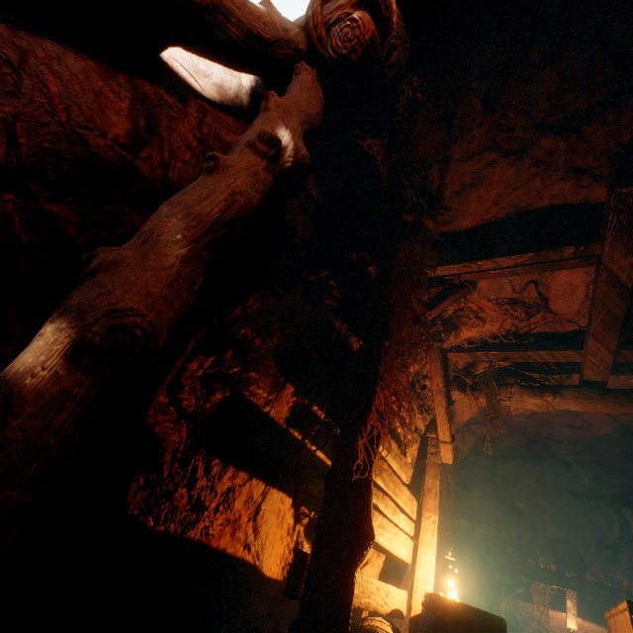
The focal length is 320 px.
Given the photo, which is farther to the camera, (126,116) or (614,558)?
(614,558)

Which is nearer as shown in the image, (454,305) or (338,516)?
(338,516)

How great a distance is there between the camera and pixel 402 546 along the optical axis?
3762 millimetres

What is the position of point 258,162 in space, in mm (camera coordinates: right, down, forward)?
(-314, -834, 1716)

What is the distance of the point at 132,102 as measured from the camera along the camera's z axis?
5.04 ft

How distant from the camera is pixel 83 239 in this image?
1290mm

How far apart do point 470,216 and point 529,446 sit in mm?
6717

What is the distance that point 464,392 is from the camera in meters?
4.99

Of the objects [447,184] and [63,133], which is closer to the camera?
[63,133]

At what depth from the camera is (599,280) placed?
10.7 feet

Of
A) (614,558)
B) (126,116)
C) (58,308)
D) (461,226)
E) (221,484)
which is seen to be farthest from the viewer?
(614,558)

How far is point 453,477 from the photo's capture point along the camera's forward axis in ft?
23.9

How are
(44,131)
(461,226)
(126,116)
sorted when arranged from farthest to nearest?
(461,226)
(126,116)
(44,131)

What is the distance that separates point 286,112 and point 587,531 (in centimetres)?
1284

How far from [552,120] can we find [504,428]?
663 centimetres

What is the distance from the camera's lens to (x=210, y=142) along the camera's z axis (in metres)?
1.97

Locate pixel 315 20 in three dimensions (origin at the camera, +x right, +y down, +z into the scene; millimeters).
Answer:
(-11, -2236, 2389)

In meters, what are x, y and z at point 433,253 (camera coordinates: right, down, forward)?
(1.30, -0.70, 3.52)

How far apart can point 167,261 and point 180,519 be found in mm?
1511

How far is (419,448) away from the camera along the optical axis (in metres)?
4.98

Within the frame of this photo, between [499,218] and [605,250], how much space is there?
0.99 metres

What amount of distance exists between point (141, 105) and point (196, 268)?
977mm

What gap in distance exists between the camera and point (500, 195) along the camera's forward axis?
329 cm
